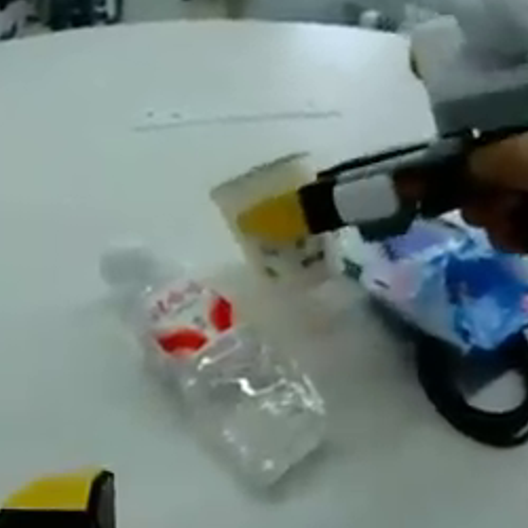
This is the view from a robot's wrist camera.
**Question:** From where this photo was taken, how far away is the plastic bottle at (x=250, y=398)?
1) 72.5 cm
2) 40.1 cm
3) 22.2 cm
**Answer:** 3)

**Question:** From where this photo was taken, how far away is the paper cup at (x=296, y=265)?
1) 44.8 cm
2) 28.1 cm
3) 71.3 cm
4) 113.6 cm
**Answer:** 2)

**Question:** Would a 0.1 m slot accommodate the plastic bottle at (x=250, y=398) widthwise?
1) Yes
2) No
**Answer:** 1)

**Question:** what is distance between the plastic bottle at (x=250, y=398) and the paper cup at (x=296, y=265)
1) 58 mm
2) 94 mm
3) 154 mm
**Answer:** 2)

